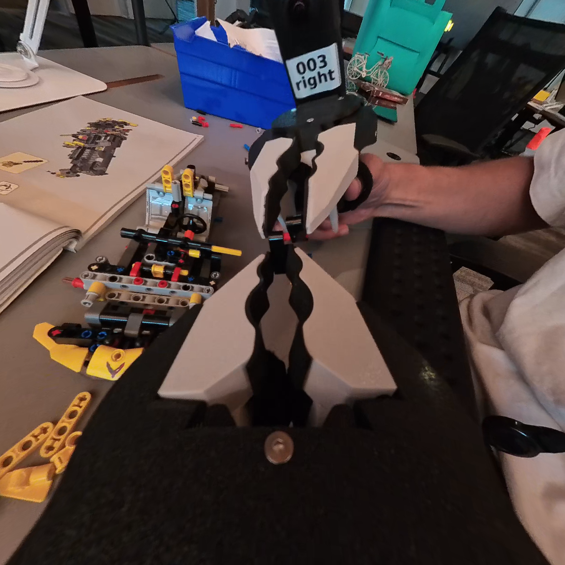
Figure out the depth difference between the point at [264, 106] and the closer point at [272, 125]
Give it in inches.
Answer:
9 inches
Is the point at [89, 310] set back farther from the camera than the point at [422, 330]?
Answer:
no
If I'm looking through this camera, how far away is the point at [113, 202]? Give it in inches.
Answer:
9 inches
